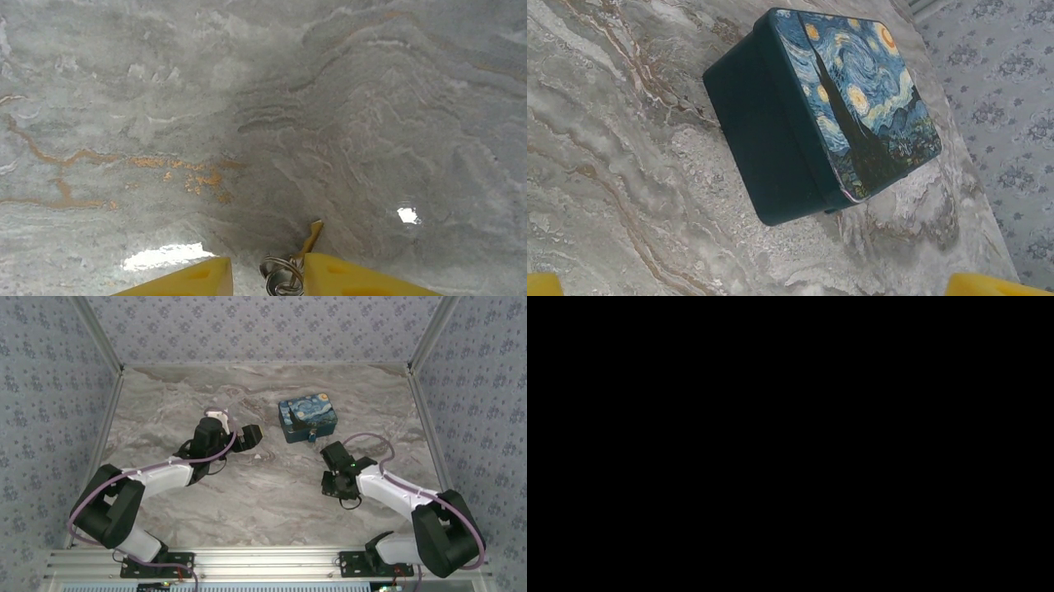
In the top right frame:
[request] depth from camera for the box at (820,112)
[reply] 22.4cm
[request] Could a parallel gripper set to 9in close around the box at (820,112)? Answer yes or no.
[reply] Yes
